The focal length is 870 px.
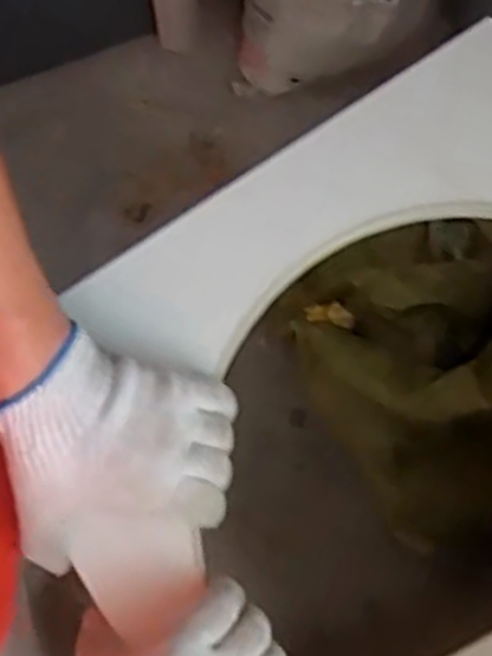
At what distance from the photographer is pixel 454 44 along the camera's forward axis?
646 millimetres

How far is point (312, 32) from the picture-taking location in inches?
54.83

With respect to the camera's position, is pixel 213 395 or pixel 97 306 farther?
pixel 97 306

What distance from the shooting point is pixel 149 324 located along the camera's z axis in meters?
0.653

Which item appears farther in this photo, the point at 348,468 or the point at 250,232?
the point at 348,468

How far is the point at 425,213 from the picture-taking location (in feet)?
2.046

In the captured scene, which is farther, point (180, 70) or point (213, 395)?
point (180, 70)

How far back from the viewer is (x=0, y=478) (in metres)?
0.562

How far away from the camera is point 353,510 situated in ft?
4.447

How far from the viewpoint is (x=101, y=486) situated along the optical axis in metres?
0.535

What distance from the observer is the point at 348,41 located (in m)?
1.381

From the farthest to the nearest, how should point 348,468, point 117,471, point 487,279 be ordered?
point 348,468 > point 487,279 > point 117,471

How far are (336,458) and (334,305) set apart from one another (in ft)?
0.764

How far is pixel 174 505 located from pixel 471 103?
35.0 centimetres

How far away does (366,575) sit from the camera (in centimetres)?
133.2

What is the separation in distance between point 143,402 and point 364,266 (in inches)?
30.20

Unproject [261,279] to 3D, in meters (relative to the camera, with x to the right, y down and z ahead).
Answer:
(0.012, -0.036, 0.647)

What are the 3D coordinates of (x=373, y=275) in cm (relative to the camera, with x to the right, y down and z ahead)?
(18.3, -7.5, 124.6)

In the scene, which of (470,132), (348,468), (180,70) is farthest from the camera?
(180,70)

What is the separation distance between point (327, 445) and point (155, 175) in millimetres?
545

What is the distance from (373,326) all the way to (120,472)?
0.798 meters

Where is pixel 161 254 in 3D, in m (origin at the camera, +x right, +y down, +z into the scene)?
(-0.062, -0.055, 0.651)

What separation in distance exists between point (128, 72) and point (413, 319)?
67.4 centimetres
